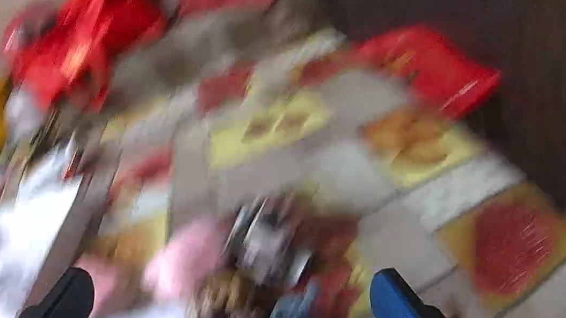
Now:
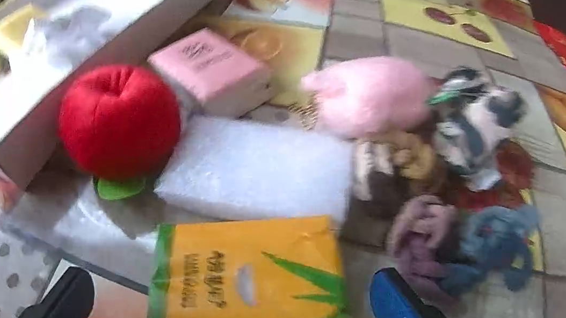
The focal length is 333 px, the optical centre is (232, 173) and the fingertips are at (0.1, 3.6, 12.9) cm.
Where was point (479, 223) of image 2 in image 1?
out of view
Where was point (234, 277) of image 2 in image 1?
out of view
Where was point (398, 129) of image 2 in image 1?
[211, 277]
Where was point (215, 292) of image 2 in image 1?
out of view
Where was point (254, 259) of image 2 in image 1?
out of view
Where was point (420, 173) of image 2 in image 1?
[233, 302]
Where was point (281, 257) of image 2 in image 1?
out of view
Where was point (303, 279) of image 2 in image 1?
out of view
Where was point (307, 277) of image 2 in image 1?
out of view
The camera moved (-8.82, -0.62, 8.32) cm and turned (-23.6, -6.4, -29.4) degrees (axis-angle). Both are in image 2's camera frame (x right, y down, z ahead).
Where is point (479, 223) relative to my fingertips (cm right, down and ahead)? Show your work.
Match in image 1: out of view, so can't triangulate
Depth by eye ≈ 11.5 cm
Right of the camera ≈ 10.9 cm
Down from the camera ≈ 2.2 cm
Offset = (right, down, depth) - fingertips = (10.9, 2.2, 11.5) - (0.1, 3.6, 12.9) = (10.8, -1.4, -1.4) cm
Between the fingers? no
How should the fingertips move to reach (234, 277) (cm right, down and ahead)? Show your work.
Match in image 1: out of view, so can't triangulate
Depth by eye ≈ 11.3 cm
Right of the camera ≈ 0.1 cm
Down from the camera ≈ 3.7 cm
Offset = (right, down, depth) - fingertips = (0.1, 3.7, 11.3) - (0.1, 3.6, 12.9) = (0.0, 0.1, -1.6) cm
Between the fingers? yes
